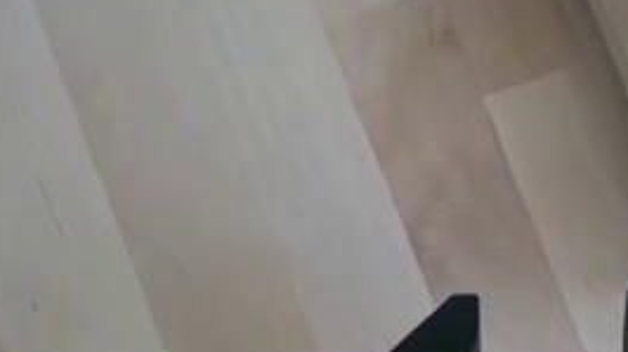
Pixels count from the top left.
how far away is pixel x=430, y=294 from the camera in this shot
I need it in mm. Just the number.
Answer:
279
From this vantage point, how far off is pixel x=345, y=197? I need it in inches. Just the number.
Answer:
11.2
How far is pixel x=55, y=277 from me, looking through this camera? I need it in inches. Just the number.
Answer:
11.0
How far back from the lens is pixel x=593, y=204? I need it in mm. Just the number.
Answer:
286
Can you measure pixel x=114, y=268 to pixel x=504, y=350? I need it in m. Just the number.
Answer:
0.141
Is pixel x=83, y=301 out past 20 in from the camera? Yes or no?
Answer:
no
